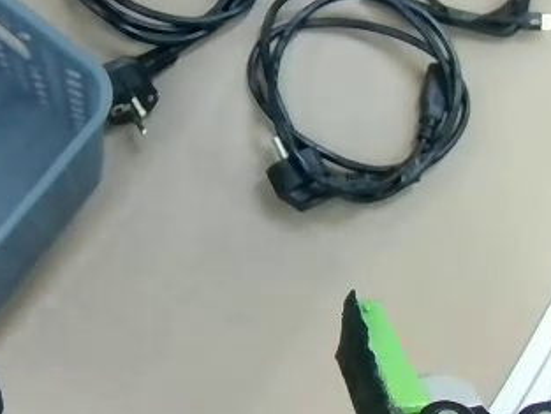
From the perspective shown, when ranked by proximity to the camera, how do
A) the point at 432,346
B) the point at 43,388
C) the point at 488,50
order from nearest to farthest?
the point at 43,388, the point at 432,346, the point at 488,50

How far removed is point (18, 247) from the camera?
0.309 metres

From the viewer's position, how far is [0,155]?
393mm

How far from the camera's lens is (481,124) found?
1.533ft

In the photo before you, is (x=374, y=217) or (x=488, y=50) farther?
(x=488, y=50)

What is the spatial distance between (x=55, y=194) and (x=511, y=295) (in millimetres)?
323

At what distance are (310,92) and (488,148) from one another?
142mm

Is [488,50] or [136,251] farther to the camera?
[488,50]

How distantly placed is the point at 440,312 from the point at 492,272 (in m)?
0.051

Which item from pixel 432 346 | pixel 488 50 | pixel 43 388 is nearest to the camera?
pixel 43 388

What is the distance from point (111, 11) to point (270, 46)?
0.113 meters

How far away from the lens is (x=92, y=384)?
1.241 feet

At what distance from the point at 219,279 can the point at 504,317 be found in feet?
0.682

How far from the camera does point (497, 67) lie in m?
0.481

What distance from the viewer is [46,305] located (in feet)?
1.254

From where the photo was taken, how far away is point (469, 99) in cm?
46.9

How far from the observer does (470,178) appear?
45.6cm

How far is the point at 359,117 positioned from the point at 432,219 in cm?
8.8

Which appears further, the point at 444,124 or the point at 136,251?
the point at 444,124

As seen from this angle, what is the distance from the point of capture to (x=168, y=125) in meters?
0.421

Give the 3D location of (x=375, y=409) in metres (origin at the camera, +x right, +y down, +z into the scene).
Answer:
(0.020, 0.039, 0.120)

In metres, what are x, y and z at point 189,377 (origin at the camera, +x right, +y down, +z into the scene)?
(-0.052, 0.108, 0.391)

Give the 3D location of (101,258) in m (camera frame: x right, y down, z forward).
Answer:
(-0.110, 0.033, 0.395)
